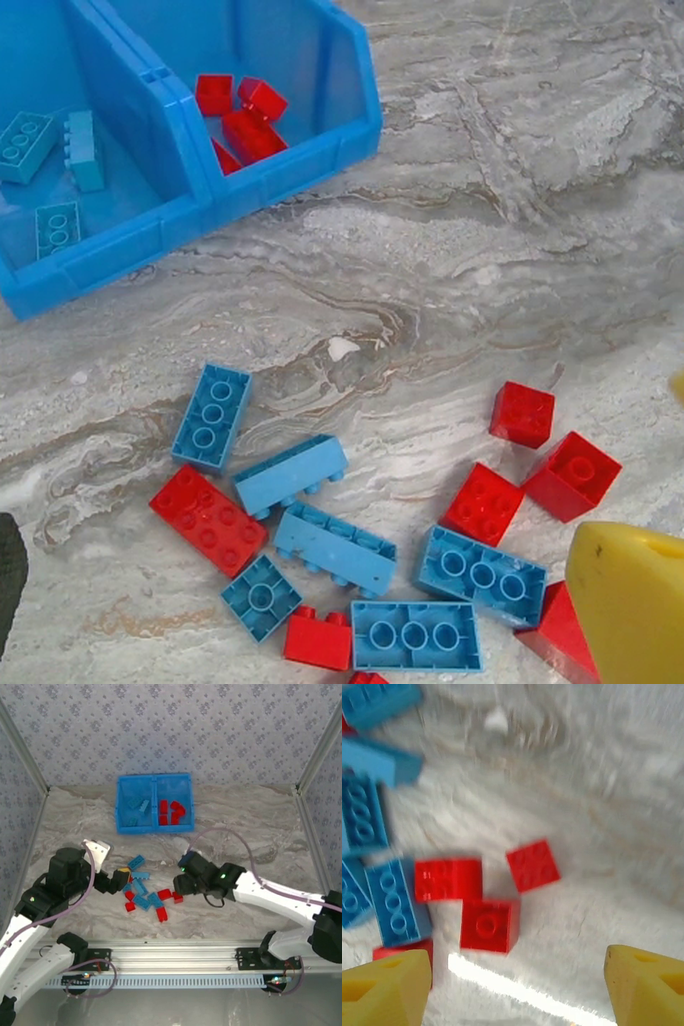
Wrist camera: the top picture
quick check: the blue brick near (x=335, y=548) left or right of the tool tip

Right

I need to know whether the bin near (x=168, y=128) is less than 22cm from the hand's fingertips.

No

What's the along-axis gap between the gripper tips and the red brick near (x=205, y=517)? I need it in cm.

16.9cm

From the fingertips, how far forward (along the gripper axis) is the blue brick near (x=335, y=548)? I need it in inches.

5.8in

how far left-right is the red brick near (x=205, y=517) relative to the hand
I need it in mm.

Left by 46mm

